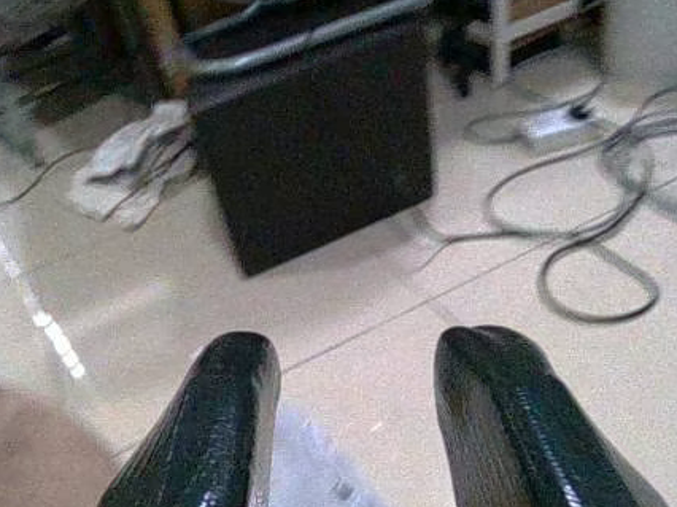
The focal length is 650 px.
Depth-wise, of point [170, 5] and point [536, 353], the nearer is point [536, 353].
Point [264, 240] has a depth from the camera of 1011 millimetres.
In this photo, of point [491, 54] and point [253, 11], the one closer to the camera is point [253, 11].
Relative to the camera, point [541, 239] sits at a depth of 995 millimetres.
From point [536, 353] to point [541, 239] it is 954 millimetres.
